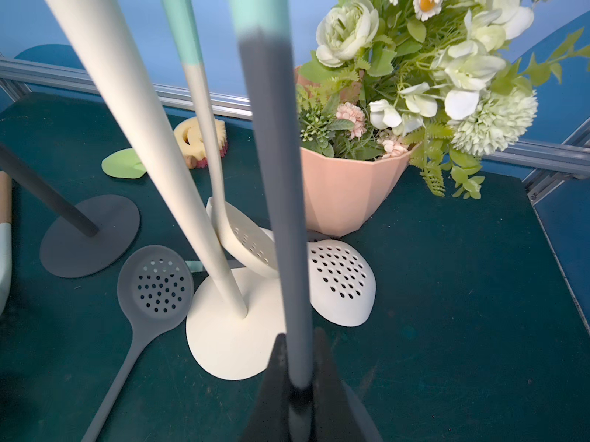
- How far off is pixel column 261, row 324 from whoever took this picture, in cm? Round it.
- 33 cm
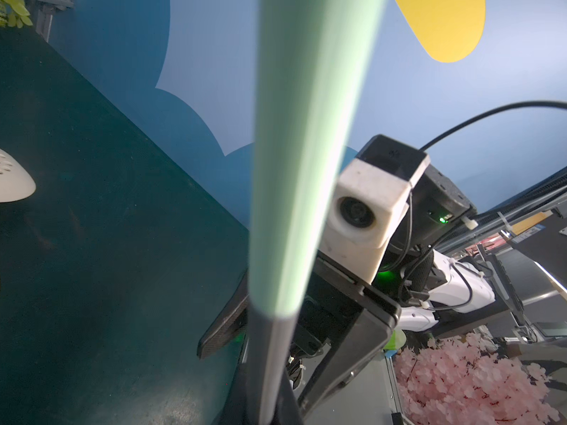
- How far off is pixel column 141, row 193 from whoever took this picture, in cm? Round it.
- 43 cm
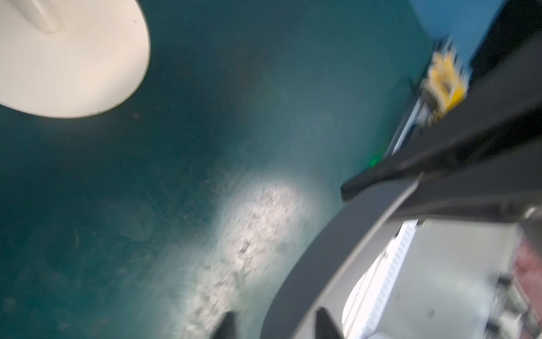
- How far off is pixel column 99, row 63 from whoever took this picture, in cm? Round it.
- 19 cm
